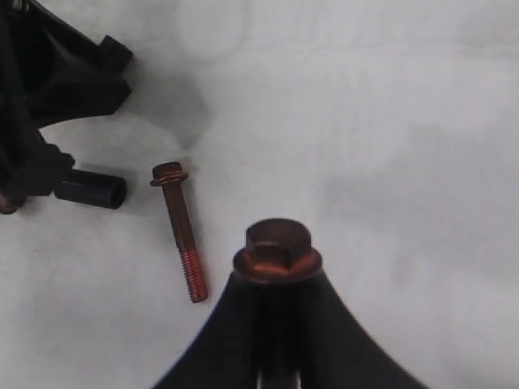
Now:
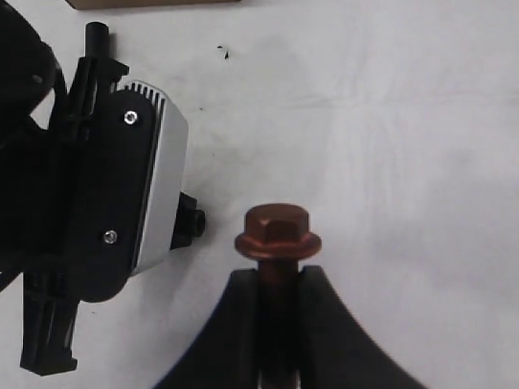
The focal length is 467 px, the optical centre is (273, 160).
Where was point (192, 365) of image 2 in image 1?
on the gripper
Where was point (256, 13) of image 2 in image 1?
out of view
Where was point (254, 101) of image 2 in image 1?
[189, 38]
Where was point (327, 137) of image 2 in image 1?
[278, 90]
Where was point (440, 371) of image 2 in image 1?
hidden
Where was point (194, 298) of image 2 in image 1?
[111, 279]
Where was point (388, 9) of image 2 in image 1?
out of view
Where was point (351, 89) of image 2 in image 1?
[310, 30]
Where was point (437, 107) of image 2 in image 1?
[411, 59]
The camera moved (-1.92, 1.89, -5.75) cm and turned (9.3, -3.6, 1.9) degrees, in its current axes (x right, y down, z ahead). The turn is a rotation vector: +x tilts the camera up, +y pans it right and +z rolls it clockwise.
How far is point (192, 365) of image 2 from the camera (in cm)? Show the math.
Match in image 1: it moves with the camera, so can't triangulate
Depth ≈ 7.7 cm
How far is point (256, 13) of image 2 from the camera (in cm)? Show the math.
Match in image 1: out of view, so can't triangulate
Depth ≈ 36.8 cm
